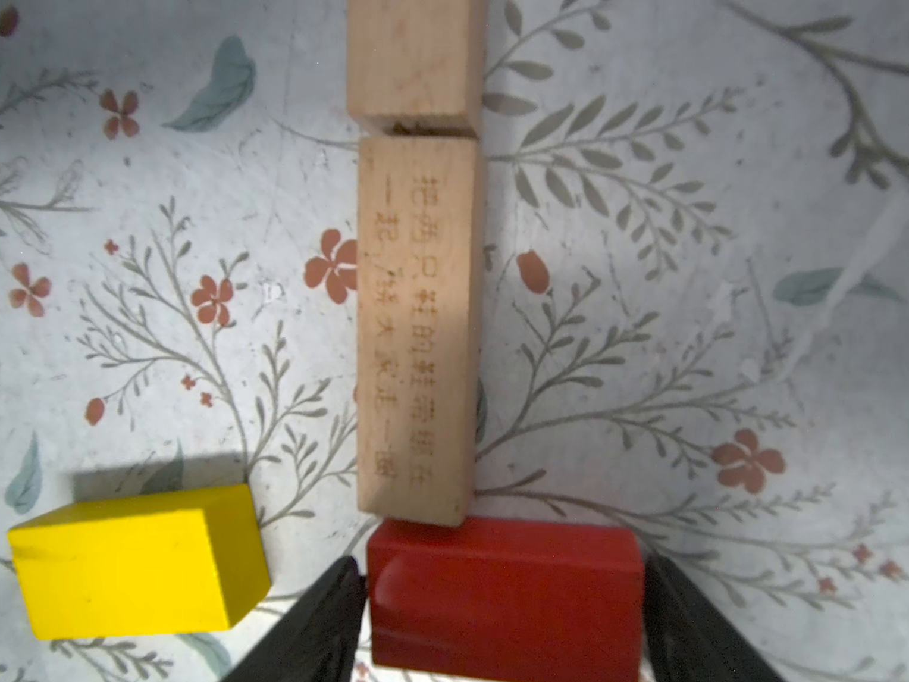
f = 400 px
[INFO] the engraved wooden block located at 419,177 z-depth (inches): 3.1
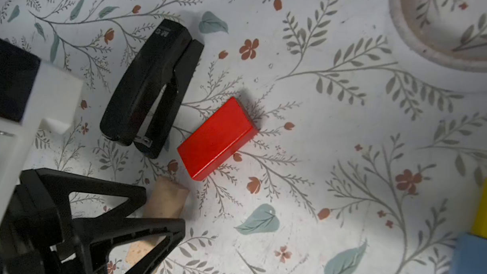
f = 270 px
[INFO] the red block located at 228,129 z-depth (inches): 7.7
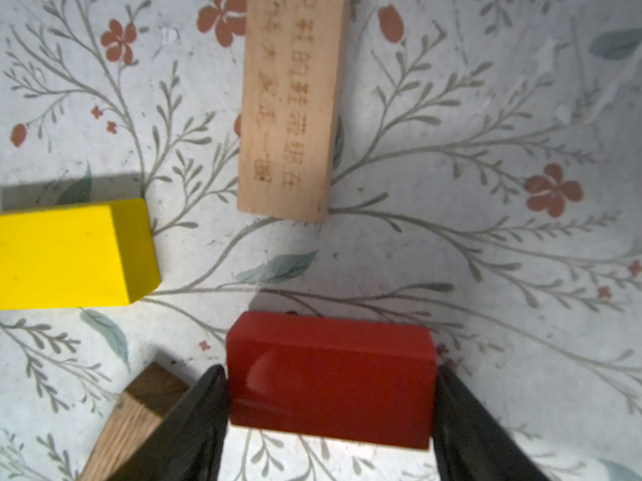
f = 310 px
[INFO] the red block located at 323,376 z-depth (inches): 3.4
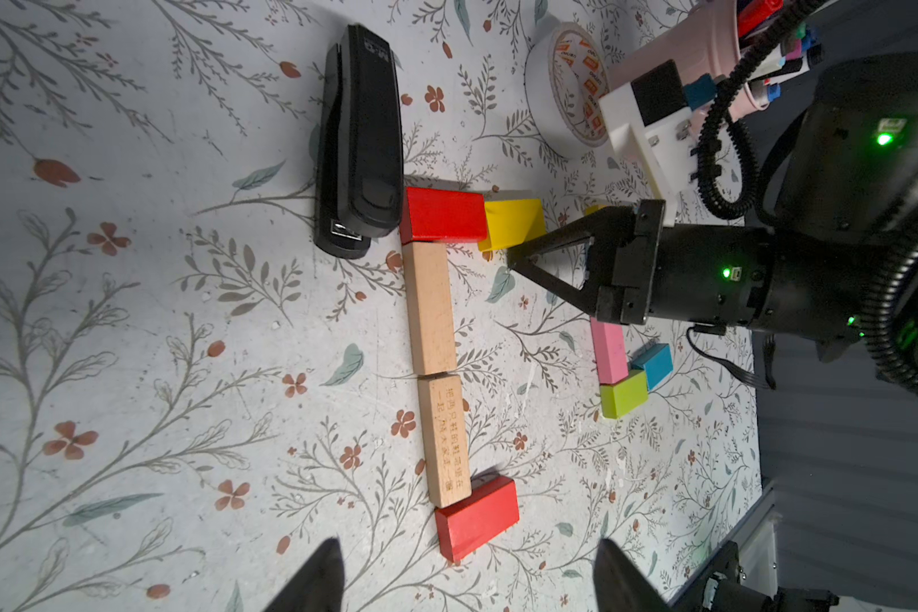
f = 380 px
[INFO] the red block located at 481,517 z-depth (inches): 10.0
